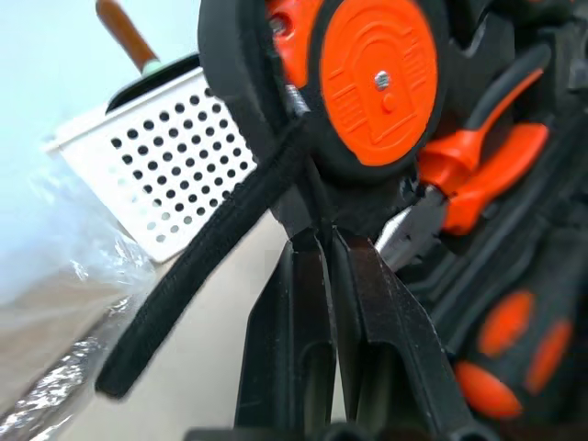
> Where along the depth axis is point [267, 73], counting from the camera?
About 7.8 centimetres
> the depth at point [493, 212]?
About 14.6 centimetres
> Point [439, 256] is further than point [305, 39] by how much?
About 5.6 centimetres
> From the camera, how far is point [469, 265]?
About 13.7 centimetres
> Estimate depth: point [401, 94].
About 9.3 centimetres
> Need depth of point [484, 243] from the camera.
About 14.0 centimetres
